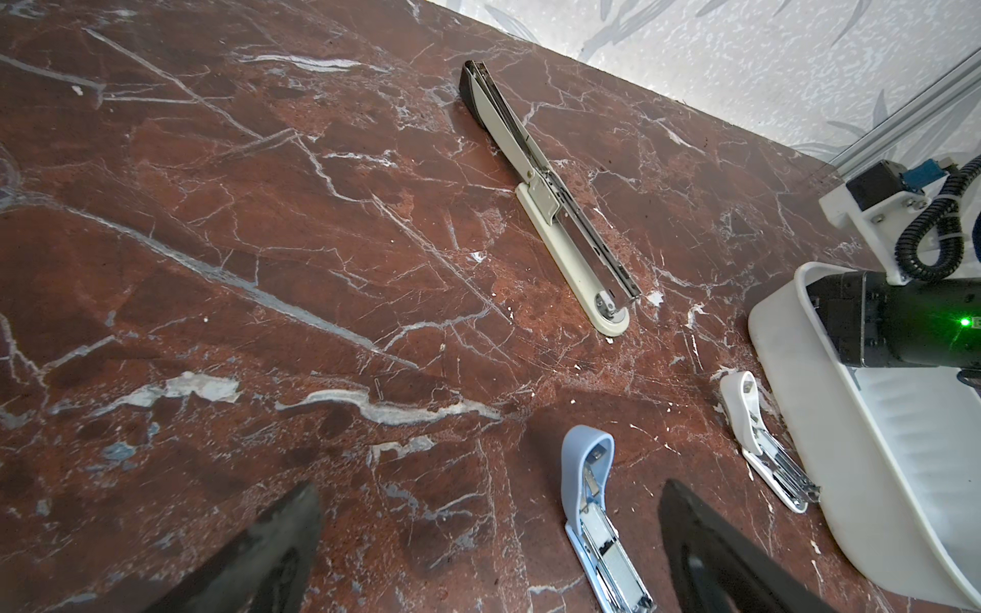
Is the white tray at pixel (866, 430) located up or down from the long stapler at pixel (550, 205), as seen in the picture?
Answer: down
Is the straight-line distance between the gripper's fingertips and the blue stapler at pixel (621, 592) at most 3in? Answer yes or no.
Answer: no
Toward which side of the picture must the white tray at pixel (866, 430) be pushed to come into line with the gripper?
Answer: left
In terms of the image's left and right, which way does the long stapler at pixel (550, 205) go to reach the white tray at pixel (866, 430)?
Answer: right
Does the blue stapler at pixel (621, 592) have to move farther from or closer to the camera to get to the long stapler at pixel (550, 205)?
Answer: farther
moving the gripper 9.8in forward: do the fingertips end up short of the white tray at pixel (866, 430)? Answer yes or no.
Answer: no
